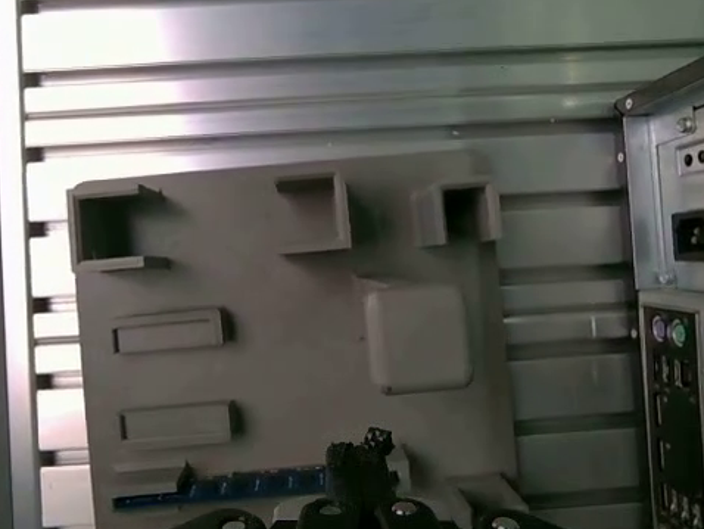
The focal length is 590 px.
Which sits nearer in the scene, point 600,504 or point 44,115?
point 44,115

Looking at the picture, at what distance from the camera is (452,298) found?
16.5 cm

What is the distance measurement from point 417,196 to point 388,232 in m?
0.02

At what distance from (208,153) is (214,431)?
0.14 meters

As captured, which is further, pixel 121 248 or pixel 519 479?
pixel 519 479

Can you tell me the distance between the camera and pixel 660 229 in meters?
0.30

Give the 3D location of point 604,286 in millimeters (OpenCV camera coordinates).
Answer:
(134, 11, 319)

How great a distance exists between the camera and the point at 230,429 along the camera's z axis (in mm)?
287

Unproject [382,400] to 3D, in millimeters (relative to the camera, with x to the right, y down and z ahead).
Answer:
(15, 69, 303)

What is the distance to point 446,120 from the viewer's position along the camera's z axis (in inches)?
12.24

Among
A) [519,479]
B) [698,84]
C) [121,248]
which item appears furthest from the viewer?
[519,479]

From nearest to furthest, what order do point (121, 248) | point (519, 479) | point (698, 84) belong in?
point (698, 84) → point (121, 248) → point (519, 479)

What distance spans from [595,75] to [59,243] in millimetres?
299

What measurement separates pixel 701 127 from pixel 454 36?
127 mm

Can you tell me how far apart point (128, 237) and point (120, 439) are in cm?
9.9

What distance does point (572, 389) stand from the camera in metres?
0.32

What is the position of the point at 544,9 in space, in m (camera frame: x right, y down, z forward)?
(0.104, -0.138, 0.314)

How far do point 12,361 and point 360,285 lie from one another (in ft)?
0.60

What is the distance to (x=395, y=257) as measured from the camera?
30.2 centimetres

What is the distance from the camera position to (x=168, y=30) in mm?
298

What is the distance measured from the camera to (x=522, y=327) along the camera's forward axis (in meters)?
0.32

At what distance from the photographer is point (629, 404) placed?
32.0 centimetres

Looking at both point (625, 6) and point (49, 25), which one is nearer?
point (49, 25)
